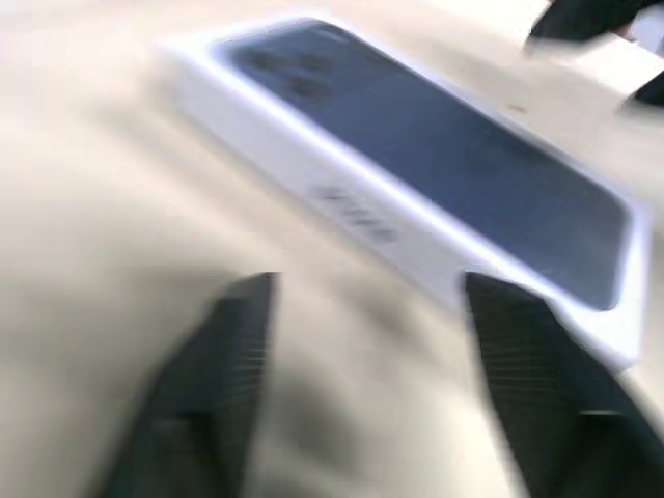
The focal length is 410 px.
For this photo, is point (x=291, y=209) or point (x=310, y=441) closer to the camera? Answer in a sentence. It looks like point (x=310, y=441) is nearer.
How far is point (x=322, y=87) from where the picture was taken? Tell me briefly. About 5.8 inches from the camera.
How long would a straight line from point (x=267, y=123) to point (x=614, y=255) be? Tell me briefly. ~4.8 inches
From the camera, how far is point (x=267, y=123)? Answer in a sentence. The camera is 5.2 inches from point (x=267, y=123).
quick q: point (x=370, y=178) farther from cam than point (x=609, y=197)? no
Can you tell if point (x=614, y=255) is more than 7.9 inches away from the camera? no
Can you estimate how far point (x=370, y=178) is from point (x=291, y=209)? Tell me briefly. About 1.4 inches apart.
